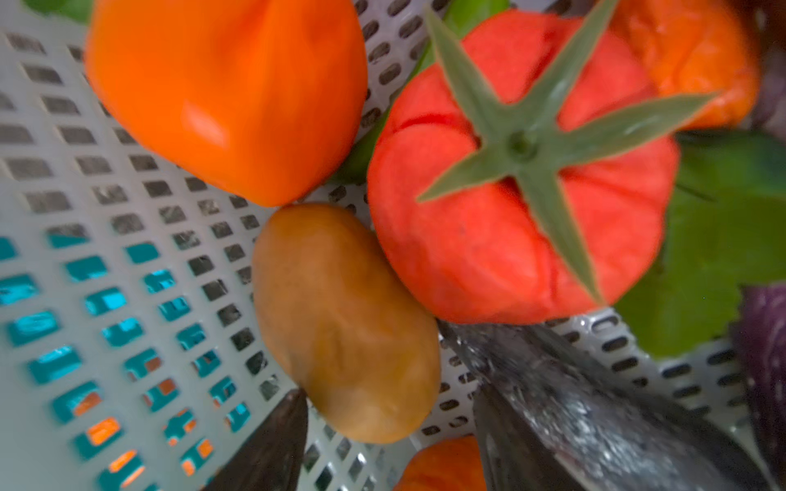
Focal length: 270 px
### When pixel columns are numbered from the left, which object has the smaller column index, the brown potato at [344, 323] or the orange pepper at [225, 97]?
the orange pepper

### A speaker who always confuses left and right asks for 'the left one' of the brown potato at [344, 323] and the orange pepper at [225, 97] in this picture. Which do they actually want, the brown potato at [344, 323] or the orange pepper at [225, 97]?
the brown potato

